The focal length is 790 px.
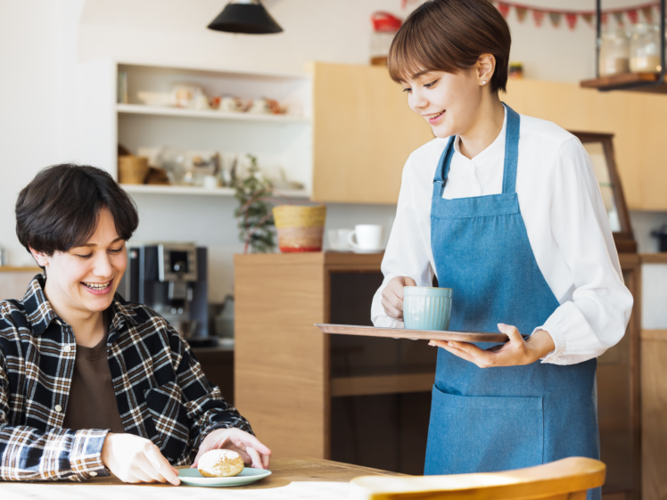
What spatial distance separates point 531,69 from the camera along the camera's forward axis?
483 centimetres

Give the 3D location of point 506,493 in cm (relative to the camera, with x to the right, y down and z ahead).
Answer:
(16, 22, 71)

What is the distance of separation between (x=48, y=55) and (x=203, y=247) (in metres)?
1.31

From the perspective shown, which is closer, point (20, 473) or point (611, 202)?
point (20, 473)

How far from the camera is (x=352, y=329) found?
47.1 inches

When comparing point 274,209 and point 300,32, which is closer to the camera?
point 274,209

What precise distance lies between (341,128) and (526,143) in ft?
8.91

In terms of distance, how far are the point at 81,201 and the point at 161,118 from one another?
273 cm

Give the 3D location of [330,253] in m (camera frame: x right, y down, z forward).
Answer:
(-0.01, 0.01, 2.28)

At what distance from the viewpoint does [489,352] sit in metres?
1.17

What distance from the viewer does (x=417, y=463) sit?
2.45 meters

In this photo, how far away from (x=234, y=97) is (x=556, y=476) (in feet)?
11.7

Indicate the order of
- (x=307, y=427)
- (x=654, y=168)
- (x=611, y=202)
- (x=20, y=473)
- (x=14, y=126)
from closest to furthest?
(x=20, y=473), (x=307, y=427), (x=611, y=202), (x=14, y=126), (x=654, y=168)

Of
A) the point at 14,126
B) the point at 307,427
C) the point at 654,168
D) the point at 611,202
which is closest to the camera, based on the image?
the point at 307,427

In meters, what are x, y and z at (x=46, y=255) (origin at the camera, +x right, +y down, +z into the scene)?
(-0.52, 0.01, 1.43)

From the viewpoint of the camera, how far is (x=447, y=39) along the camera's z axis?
4.21ft

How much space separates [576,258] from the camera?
129 centimetres

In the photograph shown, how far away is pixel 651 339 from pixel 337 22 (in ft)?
8.56

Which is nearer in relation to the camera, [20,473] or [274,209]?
[20,473]

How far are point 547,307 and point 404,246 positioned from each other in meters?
0.31

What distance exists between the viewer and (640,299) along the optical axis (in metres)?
2.55

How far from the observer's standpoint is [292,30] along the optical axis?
4289 mm

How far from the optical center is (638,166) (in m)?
4.61
